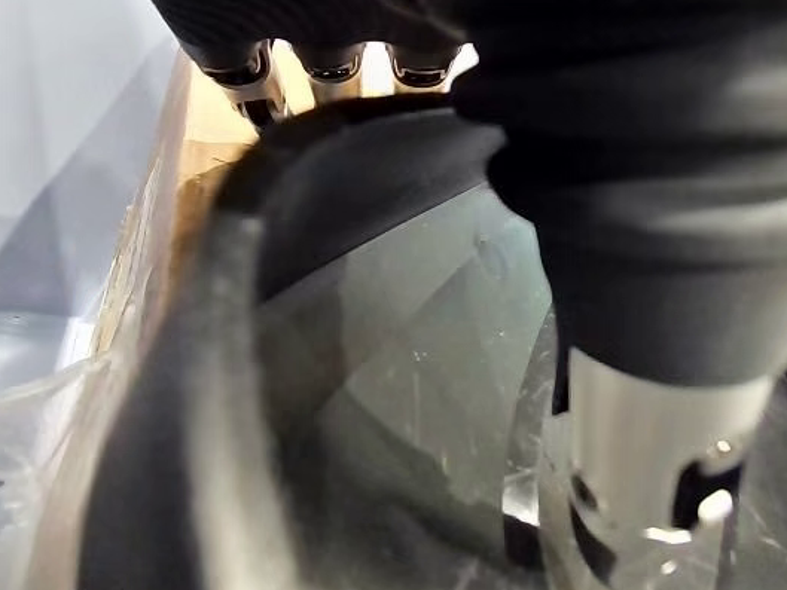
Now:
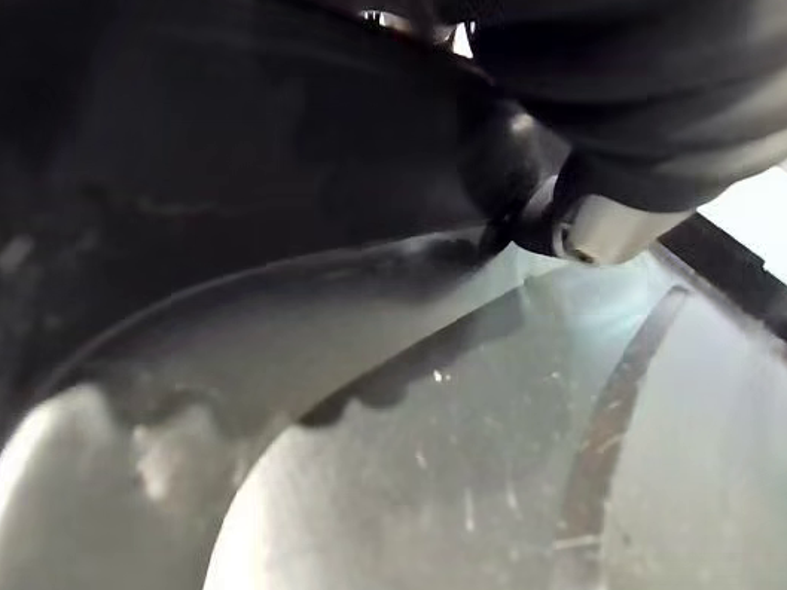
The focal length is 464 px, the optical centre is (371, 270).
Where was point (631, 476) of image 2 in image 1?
[519, 261]
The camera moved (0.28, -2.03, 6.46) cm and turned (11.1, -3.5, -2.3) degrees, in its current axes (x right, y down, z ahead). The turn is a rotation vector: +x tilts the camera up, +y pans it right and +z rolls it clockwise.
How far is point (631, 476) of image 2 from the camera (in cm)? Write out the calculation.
Same point in image 1: (519, 261)
Lens distortion: small
With the camera's turn undone = (519, 261) rotated by (-11.1, 3.5, 2.3) degrees = (552, 359)
Shift in y = 359 - 476 = -117 px
Pixels from centre = 359 - 270 = 89 px
Depth = (focal length × move down - pixels from centre × move ahead) / shift = (464 × (-2.03) - 89 × 6.46) / (-117) = (-941.92 - 574.94) / (-117) = -1516.86 / (-117) = 13.0 cm
